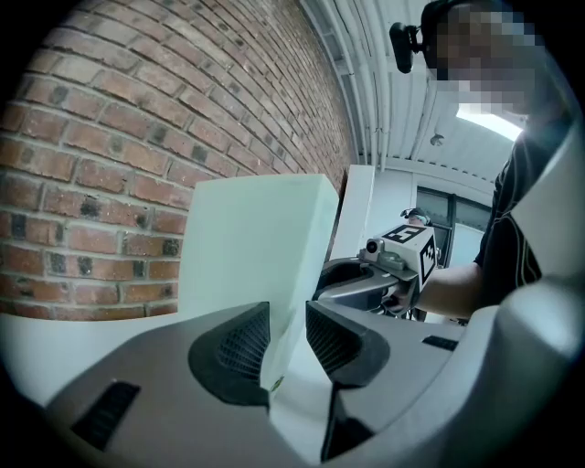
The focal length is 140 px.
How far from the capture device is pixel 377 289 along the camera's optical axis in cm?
12.7

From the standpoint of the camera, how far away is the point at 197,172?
28.6cm

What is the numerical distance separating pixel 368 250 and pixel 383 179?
2.814 m

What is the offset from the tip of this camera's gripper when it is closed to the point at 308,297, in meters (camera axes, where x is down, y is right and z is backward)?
(0.007, 0.009, -0.014)

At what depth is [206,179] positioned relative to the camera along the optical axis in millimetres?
310

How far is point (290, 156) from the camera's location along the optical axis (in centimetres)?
58.0

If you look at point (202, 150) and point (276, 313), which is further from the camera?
point (202, 150)

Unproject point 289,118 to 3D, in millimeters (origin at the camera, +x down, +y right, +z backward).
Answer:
(-511, -6, -505)

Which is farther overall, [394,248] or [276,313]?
[394,248]

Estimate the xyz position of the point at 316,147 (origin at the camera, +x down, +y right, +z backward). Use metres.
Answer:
(-0.540, 0.163, -0.772)

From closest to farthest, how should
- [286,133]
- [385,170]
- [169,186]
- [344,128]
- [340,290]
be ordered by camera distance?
1. [340,290]
2. [169,186]
3. [286,133]
4. [344,128]
5. [385,170]

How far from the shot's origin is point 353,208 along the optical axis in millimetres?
1314

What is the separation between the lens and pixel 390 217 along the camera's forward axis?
2114 mm

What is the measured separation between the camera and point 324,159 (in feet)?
2.969

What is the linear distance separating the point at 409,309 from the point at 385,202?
265.1cm

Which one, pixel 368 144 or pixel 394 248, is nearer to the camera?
pixel 394 248

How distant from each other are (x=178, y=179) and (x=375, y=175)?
9.656 feet

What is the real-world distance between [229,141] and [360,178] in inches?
54.21

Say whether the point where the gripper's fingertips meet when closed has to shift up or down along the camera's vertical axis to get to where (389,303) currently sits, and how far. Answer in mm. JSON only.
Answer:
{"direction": "down", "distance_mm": 41}

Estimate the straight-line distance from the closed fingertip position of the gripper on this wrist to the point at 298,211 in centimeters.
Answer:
7.3

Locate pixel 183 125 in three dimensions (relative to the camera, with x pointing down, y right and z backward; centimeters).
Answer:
(-24.8, -24.5, -21.8)

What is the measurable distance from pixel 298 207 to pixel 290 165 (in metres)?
0.560

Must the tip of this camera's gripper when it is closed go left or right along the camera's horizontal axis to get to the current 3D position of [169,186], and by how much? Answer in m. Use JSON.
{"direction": "left", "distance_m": 0.276}

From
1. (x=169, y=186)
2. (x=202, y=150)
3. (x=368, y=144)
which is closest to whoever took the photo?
(x=169, y=186)

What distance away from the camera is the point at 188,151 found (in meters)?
0.251

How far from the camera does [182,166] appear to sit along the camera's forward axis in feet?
0.822

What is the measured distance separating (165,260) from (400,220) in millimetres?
2865
